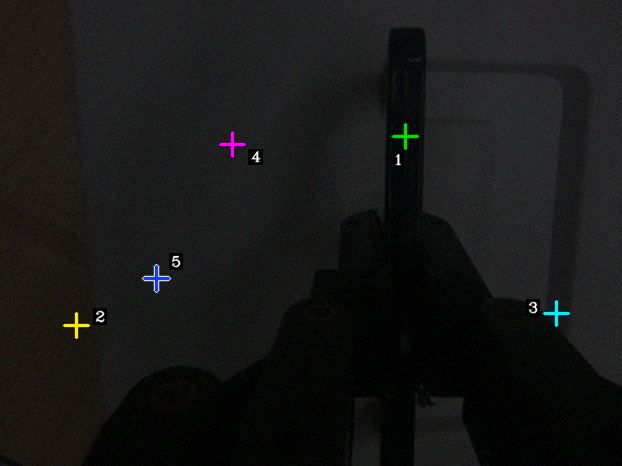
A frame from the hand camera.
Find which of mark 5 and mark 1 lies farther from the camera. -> mark 5
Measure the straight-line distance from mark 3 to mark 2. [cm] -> 16.5
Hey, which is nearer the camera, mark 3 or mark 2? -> mark 3
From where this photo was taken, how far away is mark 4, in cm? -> 12.4
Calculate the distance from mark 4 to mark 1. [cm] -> 6.1
